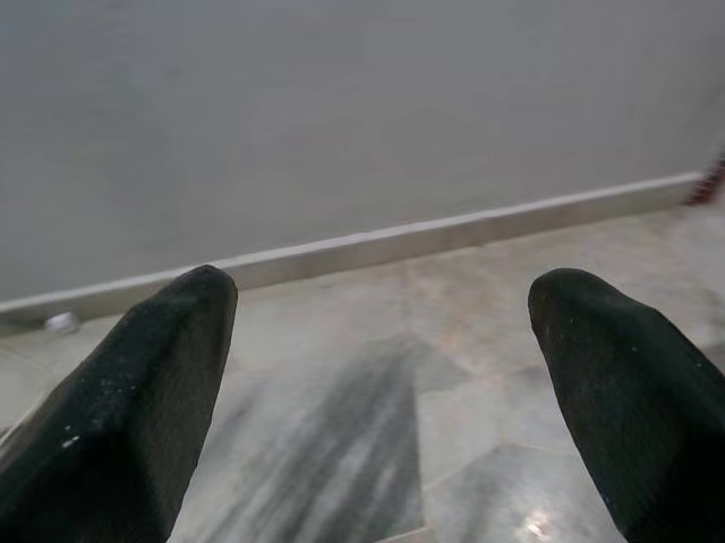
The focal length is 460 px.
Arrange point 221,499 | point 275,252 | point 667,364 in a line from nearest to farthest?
point 667,364 → point 221,499 → point 275,252

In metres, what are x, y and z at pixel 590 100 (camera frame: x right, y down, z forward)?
(0.390, -0.290, 0.788)

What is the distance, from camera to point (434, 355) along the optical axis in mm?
849

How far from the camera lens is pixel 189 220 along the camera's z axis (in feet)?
2.60

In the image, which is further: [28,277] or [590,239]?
[590,239]

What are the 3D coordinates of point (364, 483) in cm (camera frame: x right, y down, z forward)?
(-0.1, 34.2, 72.7)

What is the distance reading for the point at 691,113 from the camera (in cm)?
85.1

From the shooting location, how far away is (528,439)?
0.76 meters

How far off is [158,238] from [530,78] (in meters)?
0.69

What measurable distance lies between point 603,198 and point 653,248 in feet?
0.50

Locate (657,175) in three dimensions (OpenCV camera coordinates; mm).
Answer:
(617, -194, 964)

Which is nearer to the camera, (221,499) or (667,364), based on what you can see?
(667,364)

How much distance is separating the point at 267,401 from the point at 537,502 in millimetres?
464

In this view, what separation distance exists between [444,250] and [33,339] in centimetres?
84.0

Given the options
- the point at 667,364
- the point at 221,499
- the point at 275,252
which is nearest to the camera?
the point at 667,364

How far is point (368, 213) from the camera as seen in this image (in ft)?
2.84

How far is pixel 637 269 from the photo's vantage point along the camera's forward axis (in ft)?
3.07

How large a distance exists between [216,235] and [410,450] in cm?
50.2

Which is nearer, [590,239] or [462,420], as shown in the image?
[462,420]

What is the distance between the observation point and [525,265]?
0.95 metres

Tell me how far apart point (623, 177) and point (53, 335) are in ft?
3.89

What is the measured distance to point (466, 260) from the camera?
96.7 cm

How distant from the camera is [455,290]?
925mm
